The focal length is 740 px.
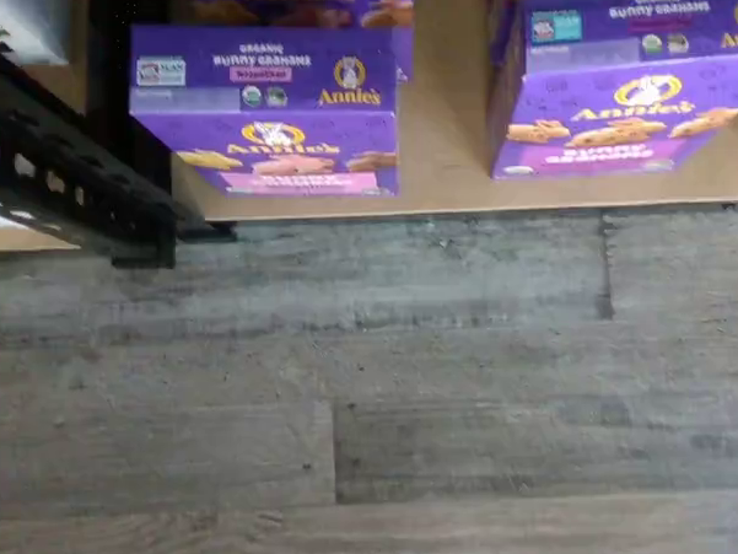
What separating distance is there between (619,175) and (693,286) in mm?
129

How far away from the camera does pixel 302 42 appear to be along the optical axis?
384 mm

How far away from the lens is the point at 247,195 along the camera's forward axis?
58.0 centimetres

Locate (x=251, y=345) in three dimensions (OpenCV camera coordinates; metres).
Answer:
(-0.102, 0.060, 0.642)

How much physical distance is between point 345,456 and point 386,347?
9.8cm

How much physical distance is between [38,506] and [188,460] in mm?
133

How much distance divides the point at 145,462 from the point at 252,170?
0.293 m

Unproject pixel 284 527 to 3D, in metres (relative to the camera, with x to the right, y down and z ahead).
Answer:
(-0.071, 0.209, 0.617)

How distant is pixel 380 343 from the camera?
0.633 metres

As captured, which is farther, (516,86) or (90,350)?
(90,350)

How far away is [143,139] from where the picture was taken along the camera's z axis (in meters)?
0.555

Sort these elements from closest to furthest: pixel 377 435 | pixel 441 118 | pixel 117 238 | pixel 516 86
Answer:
1. pixel 516 86
2. pixel 117 238
3. pixel 441 118
4. pixel 377 435

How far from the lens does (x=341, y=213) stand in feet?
1.919

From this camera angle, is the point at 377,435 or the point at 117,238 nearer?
the point at 117,238

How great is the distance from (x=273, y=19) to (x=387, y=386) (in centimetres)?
30.5

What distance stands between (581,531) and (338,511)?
19.9 centimetres

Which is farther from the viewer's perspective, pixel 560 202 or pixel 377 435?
pixel 377 435

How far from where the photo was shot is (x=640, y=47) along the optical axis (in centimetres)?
37.4

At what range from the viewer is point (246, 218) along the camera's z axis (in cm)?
58.7

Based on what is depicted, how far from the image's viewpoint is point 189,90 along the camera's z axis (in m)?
0.385

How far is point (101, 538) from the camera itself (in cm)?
62.8

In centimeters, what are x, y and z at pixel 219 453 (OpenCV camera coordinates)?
(-12.7, 15.0, 63.0)

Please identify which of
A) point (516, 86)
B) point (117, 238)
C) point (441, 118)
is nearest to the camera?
point (516, 86)
